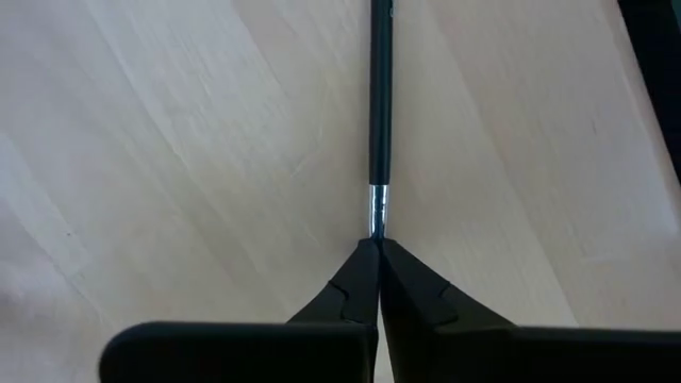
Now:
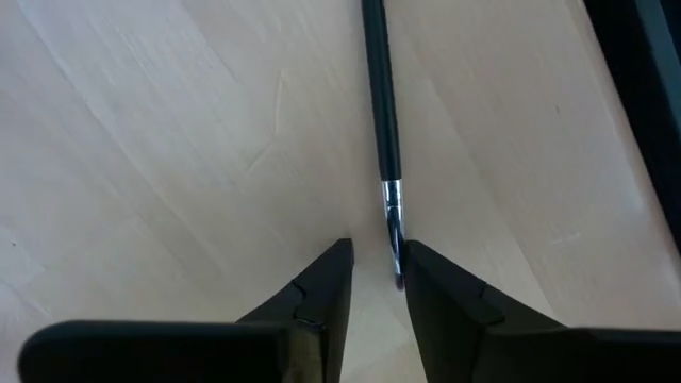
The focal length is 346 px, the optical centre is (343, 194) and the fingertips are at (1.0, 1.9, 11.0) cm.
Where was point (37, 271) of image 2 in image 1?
[87, 260]
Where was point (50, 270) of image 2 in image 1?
[98, 260]
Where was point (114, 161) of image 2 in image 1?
[166, 162]
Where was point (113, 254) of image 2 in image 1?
[156, 247]
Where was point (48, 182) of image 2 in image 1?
[105, 180]
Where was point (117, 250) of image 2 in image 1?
[160, 244]
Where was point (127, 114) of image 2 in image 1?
[183, 121]
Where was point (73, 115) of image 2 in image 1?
[134, 121]
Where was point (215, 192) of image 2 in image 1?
[257, 193]
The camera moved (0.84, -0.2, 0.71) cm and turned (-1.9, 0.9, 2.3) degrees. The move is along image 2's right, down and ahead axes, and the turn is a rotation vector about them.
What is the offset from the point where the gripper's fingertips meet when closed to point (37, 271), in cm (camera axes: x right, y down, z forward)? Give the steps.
Match in image 1: (87, 260)
Lens distortion: small
Without the rotation = (87, 260) rotated by (1.9, -0.9, -2.3) degrees = (83, 259)
Shift in x = 83 - 37 = 46 px
Pixels from centre = 83 - 343 = -260 px
Depth = (focal length · move right - pixels from centre · move ahead) / shift = (346 · 0.84 - (-260) · 0.71) / 46 = (290.64 - (-184.6)) / 46 = 475.24 / 46 = 10.3 cm
Right of the camera ≈ -9.3 cm
Down from the camera ≈ 2.3 cm
From the fingertips = (right, down, depth) - fingertips = (-9.3, 2.3, 10.3) - (1.0, 1.9, 11.0) = (-10.3, 0.4, -0.7) cm
Would the fingertips close on that exact spot? no
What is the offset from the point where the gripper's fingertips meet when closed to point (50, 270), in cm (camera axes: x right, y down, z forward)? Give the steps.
Match in image 1: (98, 260)
Lens distortion: small
Without the rotation = (98, 260) rotated by (1.9, -0.9, -2.3) degrees = (94, 259)
Shift in x = 94 - 50 = 44 px
Pixels from centre = 94 - 343 = -249 px
Depth = (focal length · move right - pixels from centre · move ahead) / shift = (346 · 0.84 - (-249) · 0.71) / 44 = (290.64 - (-176.79)) / 44 = 467.43 / 44 = 10.6 cm
Right of the camera = (x - centre x) · depth / focal length = (50 - 343) · 10.6 / 346 = -9.0 cm
Down from the camera = (y - centre y) · depth / focal length = (270 - 194) · 10.6 / 346 = 2.3 cm
From the fingertips = (right, down, depth) - fingertips = (-9.0, 2.3, 10.6) - (1.0, 1.9, 11.0) = (-10.0, 0.4, -0.4) cm
Would the fingertips close on that exact spot? no
